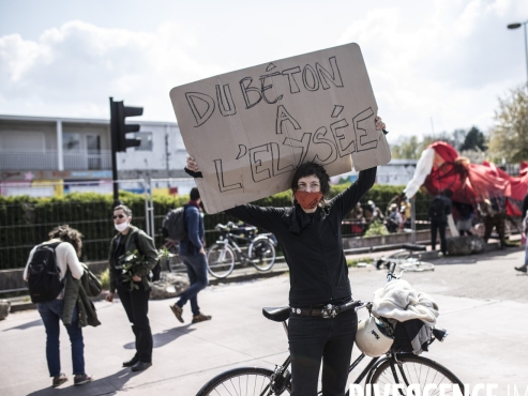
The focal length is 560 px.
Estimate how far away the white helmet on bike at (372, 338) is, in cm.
334.2
